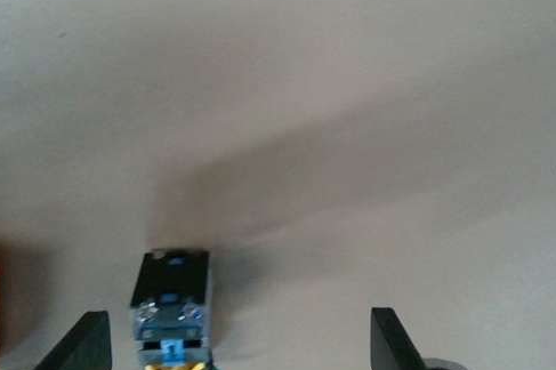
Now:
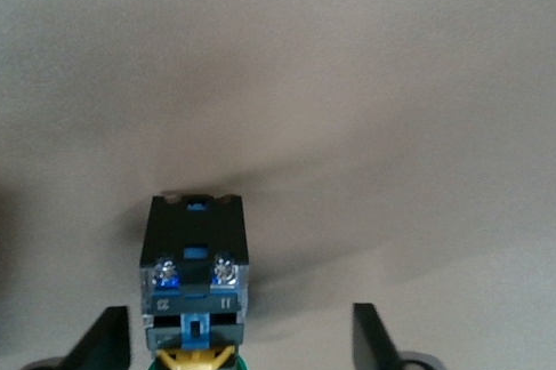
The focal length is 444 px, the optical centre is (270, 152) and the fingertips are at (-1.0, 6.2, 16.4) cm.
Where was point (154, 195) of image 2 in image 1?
[146, 252]
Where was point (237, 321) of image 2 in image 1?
[202, 345]
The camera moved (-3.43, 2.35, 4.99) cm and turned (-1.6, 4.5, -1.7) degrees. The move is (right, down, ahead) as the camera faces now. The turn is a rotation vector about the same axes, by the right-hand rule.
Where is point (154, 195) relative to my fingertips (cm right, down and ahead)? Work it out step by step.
In image 1: (146, 252)
Lens distortion: small
With the camera's turn undone = (146, 252) rotated by (1.6, -4.5, 1.7) degrees = (106, 237)
Parallax in x = 106 - 154 = -48 px
Pixels from centre = 106 - 270 = -164 px
Depth = (focal length * move right - pixels from centre * move ahead) / parallax = (444 * (-3.43) - (-164) * 4.99) / (-48) = (-1522.92 - (-818.36)) / (-48) = -704.56 / (-48) = 14.7 cm
Right of the camera = (x - centre x) * depth / focal length = (154 - 270) * 14.7 / 444 = -3.8 cm
Down from the camera = (y - centre y) * depth / focal length = (195 - 152) * 14.7 / 444 = 1.4 cm
Offset = (right, down, depth) - fingertips = (-3.8, 1.4, 14.7) - (-1.0, 6.2, 16.4) = (-2.8, -4.8, -1.7) cm
Between the fingers? no
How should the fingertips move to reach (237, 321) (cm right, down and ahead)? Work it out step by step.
In image 1: (202, 345)
Lens distortion: small
With the camera's turn undone = (202, 345) rotated by (1.6, -4.5, 1.7) degrees = (161, 331)
Parallax in x = 161 - 237 = -76 px
Pixels from centre = 161 - 270 = -109 px
Depth = (focal length * move right - pixels from centre * move ahead) / parallax = (444 * (-3.43) - (-109) * 4.99) / (-76) = (-1522.92 - (-543.91)) / (-76) = -979.01 / (-76) = 12.9 cm
Right of the camera = (x - centre x) * depth / focal length = (237 - 270) * 12.9 / 444 = -1.0 cm
Down from the camera = (y - centre y) * depth / focal length = (321 - 152) * 12.9 / 444 = 4.9 cm
Offset = (right, down, depth) - fingertips = (-1.0, 4.9, 12.9) - (-1.0, 6.2, 16.4) = (0.0, -1.3, -3.5) cm
Between the fingers? maybe
